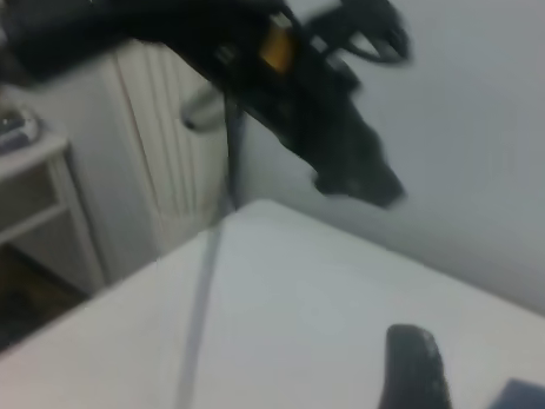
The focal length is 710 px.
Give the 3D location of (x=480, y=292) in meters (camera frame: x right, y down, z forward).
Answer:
(0.302, 0.128, 1.035)

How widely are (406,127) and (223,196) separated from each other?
1.573 feet

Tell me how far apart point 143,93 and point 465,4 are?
553 millimetres

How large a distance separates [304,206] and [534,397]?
22.60 inches

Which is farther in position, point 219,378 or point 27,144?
point 27,144

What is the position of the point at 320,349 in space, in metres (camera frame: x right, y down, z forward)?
(0.064, 0.193, 0.958)

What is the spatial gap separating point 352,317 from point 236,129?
477 millimetres

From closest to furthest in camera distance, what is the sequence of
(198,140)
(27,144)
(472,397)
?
(472,397), (198,140), (27,144)

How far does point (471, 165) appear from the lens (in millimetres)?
991

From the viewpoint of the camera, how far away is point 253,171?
136.2 centimetres

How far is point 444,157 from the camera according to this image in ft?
3.339

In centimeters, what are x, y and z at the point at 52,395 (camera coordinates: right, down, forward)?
(-26.4, 23.0, 89.0)

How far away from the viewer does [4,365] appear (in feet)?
3.095

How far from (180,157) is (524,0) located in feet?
2.171

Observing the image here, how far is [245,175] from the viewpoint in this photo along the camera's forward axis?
138.5cm

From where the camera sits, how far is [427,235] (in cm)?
112.5

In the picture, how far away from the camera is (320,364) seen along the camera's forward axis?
3.072 ft

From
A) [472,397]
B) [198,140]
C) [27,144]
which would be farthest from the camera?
[27,144]

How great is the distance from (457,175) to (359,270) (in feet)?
0.678

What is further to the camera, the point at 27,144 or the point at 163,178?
the point at 27,144

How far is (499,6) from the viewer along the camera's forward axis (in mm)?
836

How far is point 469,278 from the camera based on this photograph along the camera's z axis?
43.74 inches
